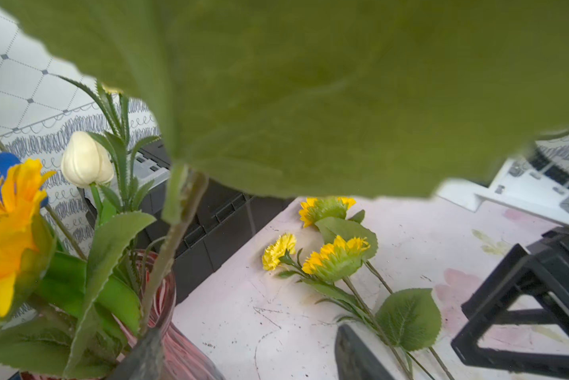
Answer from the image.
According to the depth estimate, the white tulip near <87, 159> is 21 cm from the camera.
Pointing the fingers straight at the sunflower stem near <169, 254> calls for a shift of 3 cm to the left and 3 cm up.
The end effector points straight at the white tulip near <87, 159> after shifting 13 cm to the left and 1 cm up.
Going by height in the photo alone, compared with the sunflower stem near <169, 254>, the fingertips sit lower.
